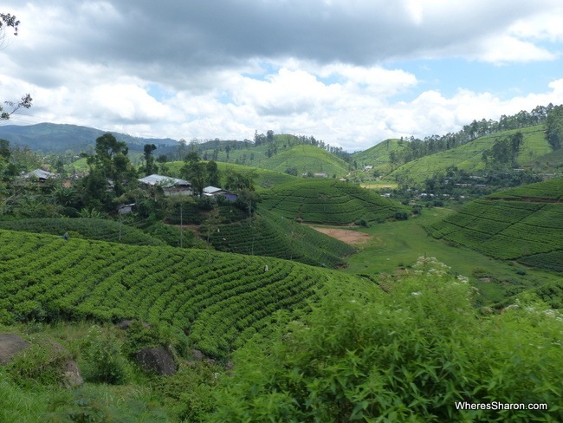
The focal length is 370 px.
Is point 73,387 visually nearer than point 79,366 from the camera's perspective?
Yes

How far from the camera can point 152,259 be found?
82.7 feet

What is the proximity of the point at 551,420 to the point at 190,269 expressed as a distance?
79.3 ft

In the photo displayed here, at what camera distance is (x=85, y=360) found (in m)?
10.9

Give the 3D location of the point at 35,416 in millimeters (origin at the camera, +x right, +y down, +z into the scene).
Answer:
(-3655, 3038, 5535)

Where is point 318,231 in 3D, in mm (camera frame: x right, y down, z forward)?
(6266, 3465, 63531)

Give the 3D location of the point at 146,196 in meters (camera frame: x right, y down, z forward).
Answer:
(-18.27, -2.06, 50.62)

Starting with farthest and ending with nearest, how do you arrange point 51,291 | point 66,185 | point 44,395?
point 66,185 > point 51,291 > point 44,395

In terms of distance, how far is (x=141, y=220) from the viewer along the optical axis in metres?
46.4

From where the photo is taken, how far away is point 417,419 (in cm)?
340

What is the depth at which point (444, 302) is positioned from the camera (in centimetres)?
461

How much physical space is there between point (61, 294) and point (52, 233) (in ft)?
64.9

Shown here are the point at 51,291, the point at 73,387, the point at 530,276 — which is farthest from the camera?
the point at 530,276

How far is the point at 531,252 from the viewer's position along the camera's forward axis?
173 feet

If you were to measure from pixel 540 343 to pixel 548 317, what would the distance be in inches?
41.5

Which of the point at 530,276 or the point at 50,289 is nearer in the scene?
the point at 50,289

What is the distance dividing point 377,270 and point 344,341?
143ft

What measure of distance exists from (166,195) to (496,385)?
5319 cm

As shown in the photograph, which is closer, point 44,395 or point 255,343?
point 255,343

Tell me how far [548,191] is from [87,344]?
260 ft

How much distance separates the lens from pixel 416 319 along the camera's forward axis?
4.16m

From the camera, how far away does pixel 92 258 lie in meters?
22.8

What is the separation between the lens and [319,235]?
6003 centimetres
